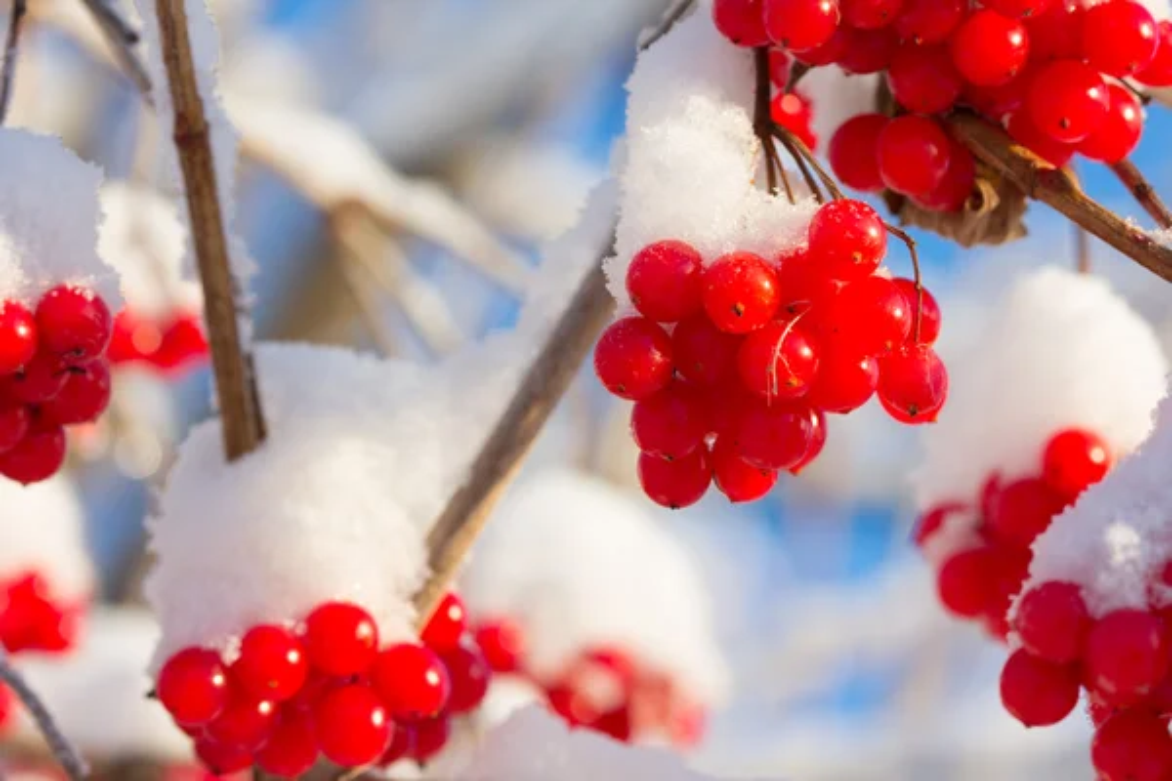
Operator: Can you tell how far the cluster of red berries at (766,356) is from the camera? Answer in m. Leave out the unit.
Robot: 0.206
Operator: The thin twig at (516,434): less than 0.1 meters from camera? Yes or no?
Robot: no
